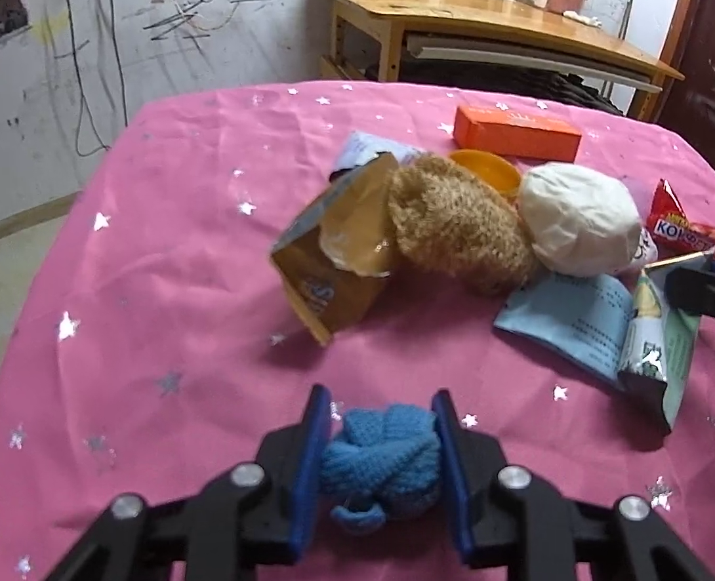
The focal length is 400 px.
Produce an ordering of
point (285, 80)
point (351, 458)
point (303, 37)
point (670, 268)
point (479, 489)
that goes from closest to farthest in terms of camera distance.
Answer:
point (479, 489) → point (351, 458) → point (670, 268) → point (303, 37) → point (285, 80)

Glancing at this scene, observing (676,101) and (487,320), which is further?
(676,101)

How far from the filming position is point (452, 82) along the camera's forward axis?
106.2cm

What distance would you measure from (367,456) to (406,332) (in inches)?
2.52

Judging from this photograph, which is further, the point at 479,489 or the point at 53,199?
the point at 53,199

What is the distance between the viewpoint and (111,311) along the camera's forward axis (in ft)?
0.49

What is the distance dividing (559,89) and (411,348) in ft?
4.75

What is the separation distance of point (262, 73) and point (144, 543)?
1.51 m

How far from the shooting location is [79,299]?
152mm

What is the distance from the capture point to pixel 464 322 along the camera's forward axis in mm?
154

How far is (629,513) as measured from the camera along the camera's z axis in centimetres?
5.7

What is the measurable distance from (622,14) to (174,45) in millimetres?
2049

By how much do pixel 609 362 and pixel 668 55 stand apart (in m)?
2.07

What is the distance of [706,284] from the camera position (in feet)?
0.40

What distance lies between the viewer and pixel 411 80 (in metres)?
1.06

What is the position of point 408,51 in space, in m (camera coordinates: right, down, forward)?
(0.109, -0.550, 0.807)

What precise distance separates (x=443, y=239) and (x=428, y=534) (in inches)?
3.72

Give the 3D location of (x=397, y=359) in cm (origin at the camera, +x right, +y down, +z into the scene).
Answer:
(1.4, 2.4, 14.2)

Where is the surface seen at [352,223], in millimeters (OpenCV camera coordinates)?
(-2, -24, 145)

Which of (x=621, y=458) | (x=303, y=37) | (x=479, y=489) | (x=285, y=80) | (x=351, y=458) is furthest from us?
(x=285, y=80)

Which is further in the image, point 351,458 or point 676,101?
point 676,101

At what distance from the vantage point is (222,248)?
0.578 ft

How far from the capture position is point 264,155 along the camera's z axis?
0.23 metres
